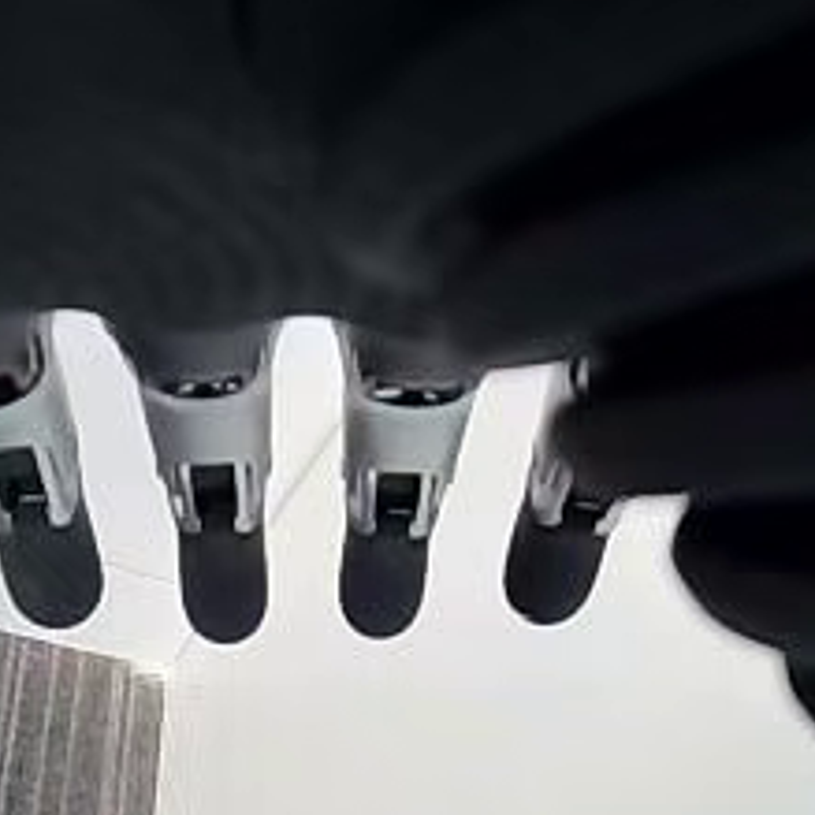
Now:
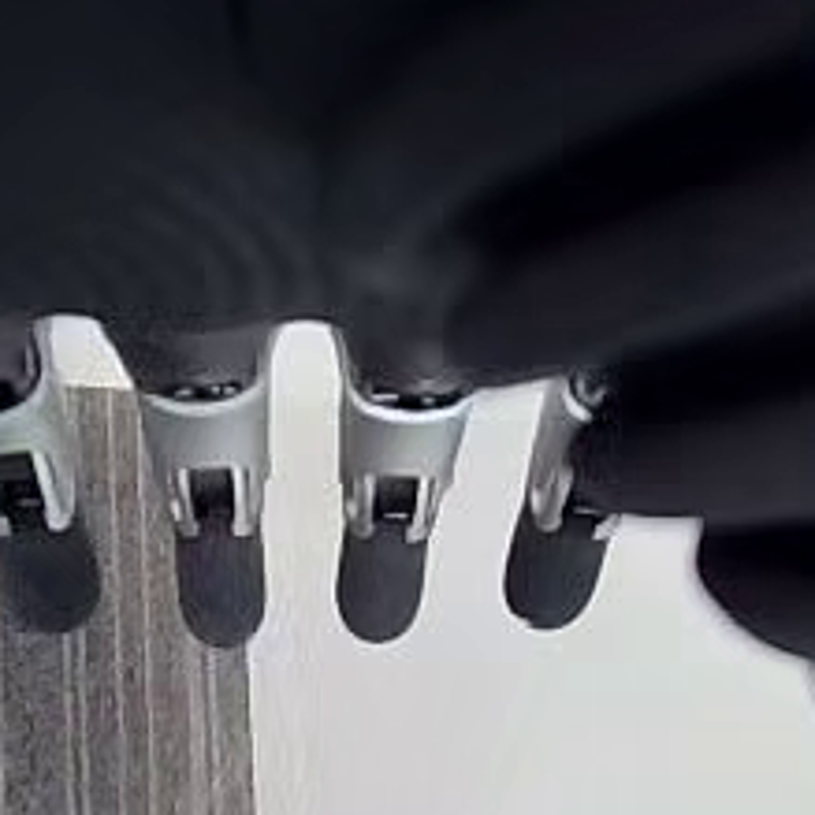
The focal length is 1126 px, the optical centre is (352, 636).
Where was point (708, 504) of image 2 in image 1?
on the gripper
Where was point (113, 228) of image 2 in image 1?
on the gripper
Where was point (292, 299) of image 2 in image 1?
on the gripper
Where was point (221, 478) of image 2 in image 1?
on the gripper
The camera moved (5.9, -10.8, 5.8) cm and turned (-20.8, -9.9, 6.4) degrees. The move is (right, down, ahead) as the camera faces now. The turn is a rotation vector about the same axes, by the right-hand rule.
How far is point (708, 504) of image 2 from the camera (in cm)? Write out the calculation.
Same point in image 1: it moves with the camera, so can't triangulate
Estimated depth: about 7.3 cm
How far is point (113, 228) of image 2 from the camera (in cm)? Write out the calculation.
Same point in image 1: it moves with the camera, so can't triangulate
Estimated depth: about 7.6 cm
